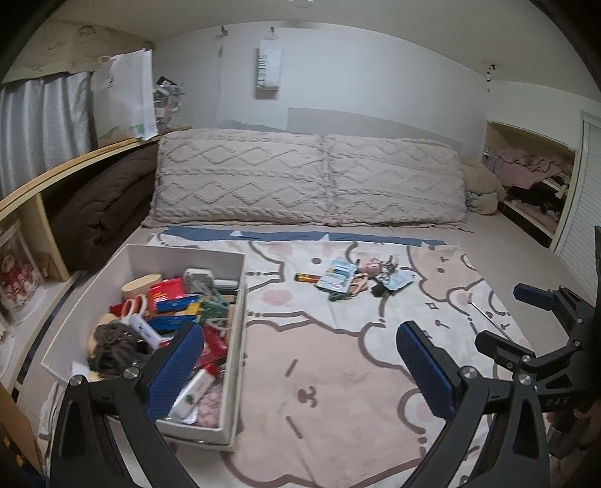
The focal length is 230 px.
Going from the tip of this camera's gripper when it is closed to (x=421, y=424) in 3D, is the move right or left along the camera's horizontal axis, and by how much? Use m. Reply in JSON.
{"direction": "right", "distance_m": 0.183}

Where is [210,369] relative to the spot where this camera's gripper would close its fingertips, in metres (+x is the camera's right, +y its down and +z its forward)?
(-0.108, 0.102, 0.117)

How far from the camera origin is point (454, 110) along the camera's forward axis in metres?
1.021

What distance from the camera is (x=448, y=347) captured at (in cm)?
35.8

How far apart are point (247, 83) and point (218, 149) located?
0.604 meters

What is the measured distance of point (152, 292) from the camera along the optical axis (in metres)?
0.358

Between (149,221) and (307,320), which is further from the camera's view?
(149,221)

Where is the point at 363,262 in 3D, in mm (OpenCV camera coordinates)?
(164, 10, 564)

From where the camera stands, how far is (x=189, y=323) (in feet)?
0.331

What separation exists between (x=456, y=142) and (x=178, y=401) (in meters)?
1.802

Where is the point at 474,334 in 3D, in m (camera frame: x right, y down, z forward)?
(0.387, 0.168, 0.375)

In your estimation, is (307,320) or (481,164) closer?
(307,320)

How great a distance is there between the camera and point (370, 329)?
40.7cm

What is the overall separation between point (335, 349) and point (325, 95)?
48.76 inches

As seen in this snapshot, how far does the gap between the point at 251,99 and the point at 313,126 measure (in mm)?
384

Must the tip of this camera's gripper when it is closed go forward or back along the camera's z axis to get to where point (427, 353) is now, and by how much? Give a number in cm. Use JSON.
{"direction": "back", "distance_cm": 5.2}

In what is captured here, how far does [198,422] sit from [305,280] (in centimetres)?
37.8

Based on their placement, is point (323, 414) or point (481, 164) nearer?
point (323, 414)

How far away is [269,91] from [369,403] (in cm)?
135.9

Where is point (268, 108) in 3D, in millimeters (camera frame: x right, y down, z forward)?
(-164, -817, 1065)

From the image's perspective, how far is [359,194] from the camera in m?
0.832

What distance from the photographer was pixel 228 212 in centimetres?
74.1

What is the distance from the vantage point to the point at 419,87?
0.967 meters

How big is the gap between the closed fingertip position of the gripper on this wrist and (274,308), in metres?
0.335

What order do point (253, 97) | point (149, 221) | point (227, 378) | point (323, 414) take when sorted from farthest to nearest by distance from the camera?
1. point (253, 97)
2. point (149, 221)
3. point (323, 414)
4. point (227, 378)

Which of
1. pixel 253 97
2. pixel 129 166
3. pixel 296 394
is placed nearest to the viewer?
pixel 296 394

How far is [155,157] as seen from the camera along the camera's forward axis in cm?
69.3
